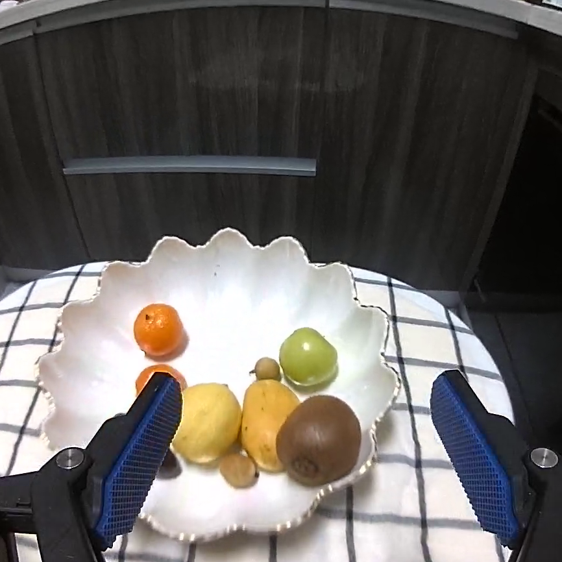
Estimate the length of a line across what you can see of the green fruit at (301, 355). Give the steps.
Physical size ≈ 5.1 cm
Edges: (285, 339), (329, 383)
Size in the image = √((329 − 285)² + (383 − 339)²) = 62 px
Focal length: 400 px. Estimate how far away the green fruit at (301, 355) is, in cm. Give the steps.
Distance from the camera = focal length × physical size ÷ size in the image = 400 × 5.1 ÷ 62 = 32.9 cm
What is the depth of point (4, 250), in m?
0.95
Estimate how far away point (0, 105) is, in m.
0.66
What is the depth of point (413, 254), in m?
0.93
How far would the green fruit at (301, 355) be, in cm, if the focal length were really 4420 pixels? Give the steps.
Distance from the camera = focal length × physical size ÷ size in the image = 4420 × 5.1 ÷ 62 = 363.6 cm
